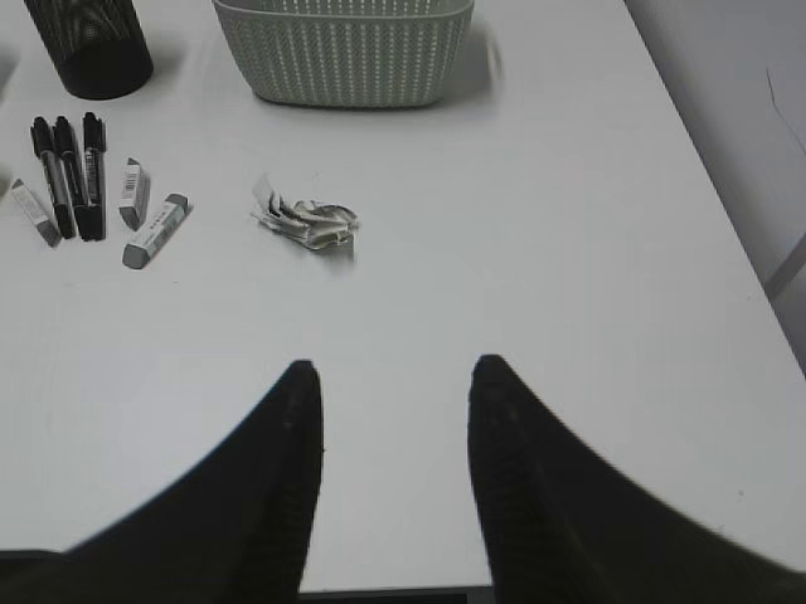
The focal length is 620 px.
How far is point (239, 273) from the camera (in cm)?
41.3
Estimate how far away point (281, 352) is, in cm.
37.7
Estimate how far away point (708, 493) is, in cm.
33.0
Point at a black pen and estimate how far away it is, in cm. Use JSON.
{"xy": [93, 126], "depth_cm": 49.0}
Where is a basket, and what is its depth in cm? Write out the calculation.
Pixel: (320, 53)
Edge pixels: (232, 54), (457, 54)
Size in the image = 457 - 232 = 225 px
Real size ~ 17.6 cm
Distance = focal length * real size / size in the image = 620 * 17.6 / 225 = 48.5 cm
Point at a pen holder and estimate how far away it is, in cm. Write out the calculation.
Pixel: (93, 38)
Edge pixels: (50, 57), (139, 23)
Size in the image = sqrt((139 - 50)**2 + (57 - 23)**2) = 95 px
Real size ~ 7.3 cm
Distance = focal length * real size / size in the image = 620 * 7.3 / 95 = 47.6 cm
